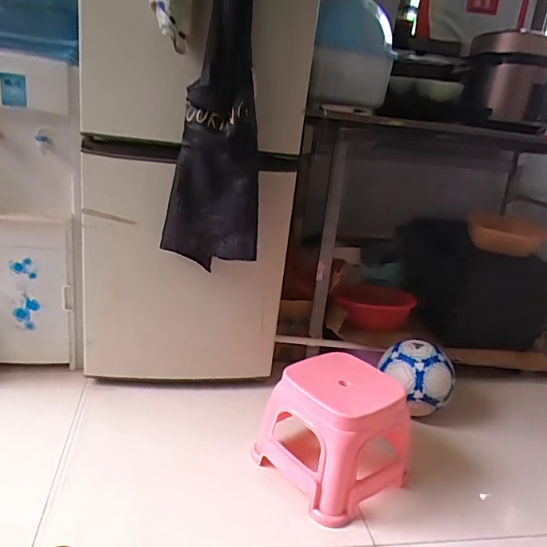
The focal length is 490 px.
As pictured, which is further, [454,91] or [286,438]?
[454,91]

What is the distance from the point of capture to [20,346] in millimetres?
1243

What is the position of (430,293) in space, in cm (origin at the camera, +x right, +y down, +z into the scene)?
(51.1, 6.4, 158.5)

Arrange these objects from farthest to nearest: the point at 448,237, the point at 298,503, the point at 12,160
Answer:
the point at 448,237 → the point at 12,160 → the point at 298,503

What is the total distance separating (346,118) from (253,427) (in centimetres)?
78.4

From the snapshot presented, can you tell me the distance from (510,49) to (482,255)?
0.59 meters

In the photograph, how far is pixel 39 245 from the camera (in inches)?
46.45

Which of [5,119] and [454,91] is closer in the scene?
[5,119]

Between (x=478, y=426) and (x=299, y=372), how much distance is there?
621 mm

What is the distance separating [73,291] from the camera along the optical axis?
4.037ft

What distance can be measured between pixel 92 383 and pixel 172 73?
78.0 centimetres

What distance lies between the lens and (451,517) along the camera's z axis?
1016 millimetres

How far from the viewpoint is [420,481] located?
3.603ft

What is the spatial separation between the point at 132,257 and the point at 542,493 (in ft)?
3.57

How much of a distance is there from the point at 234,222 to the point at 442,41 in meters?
1.16

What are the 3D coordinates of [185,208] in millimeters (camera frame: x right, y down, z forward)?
(-185, -138, 1031)

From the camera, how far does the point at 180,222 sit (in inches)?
40.56

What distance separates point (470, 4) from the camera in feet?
6.04

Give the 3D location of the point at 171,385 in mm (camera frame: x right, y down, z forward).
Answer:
(-267, 294, 1273)

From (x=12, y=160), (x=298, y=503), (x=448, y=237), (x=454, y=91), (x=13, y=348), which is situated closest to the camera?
(x=298, y=503)

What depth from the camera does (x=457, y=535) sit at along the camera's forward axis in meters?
0.97

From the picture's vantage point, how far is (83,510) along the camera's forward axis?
929 mm

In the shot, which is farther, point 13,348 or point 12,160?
point 13,348
